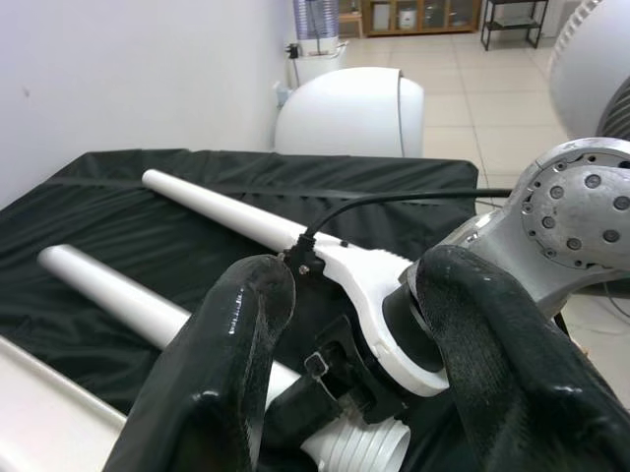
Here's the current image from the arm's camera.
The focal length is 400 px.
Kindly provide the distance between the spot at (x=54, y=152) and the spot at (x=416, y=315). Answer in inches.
Just about 24.3in.

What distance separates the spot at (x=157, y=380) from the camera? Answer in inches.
Looks like 2.4in.

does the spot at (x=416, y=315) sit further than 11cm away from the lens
Yes.

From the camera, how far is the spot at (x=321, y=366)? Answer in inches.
Estimated at 8.6in.

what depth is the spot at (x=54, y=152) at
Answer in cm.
Roughly 59.8cm from the viewpoint.

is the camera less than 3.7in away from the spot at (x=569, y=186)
No.

